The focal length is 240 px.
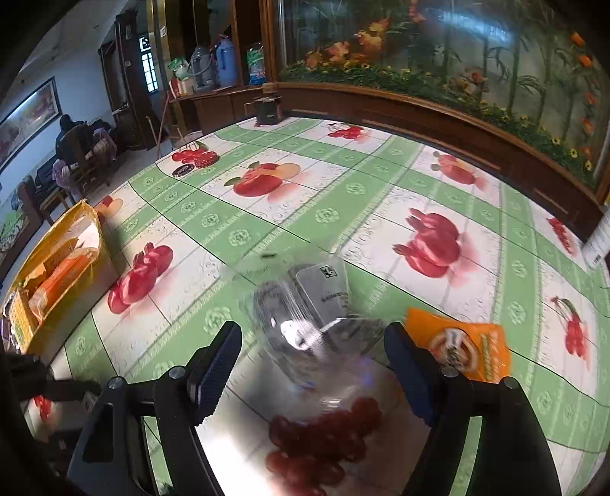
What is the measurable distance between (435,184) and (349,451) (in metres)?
0.29

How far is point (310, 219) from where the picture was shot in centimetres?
21.8

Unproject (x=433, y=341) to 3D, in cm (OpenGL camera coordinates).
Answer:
(7.9, -5.1, -13.2)

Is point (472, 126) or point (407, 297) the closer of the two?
point (407, 297)

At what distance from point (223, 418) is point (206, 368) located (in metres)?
0.07

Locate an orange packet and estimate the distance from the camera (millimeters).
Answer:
(465, 347), 121 millimeters

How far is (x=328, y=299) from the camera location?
143mm

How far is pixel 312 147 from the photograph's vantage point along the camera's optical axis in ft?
1.07

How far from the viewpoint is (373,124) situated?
3.044 ft

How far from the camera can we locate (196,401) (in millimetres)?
61

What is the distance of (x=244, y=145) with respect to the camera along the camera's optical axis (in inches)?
13.83

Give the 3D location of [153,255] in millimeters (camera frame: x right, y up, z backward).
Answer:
(-159, 8, -198)

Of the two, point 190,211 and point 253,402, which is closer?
point 253,402

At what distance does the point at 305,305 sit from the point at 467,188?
27.6cm

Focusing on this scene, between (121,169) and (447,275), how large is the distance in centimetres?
379.3

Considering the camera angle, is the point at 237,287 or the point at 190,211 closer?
the point at 237,287

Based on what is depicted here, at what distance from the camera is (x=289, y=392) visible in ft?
0.40

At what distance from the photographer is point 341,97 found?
2.969 feet

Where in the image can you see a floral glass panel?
[439,76]
